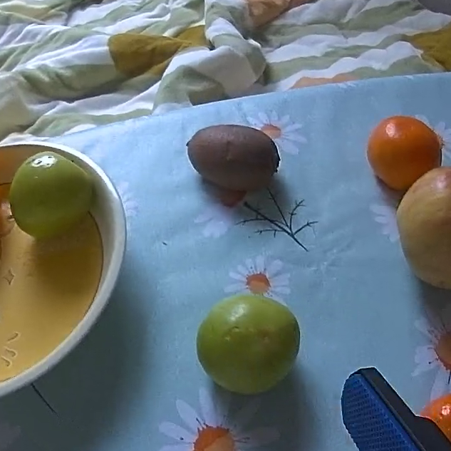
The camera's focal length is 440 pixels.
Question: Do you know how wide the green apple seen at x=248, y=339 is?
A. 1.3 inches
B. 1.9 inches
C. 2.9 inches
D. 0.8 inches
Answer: B

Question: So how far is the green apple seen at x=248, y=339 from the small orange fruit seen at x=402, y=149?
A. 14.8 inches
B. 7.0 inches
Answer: B

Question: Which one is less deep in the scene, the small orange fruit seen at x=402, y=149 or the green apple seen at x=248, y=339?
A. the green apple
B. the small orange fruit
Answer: A

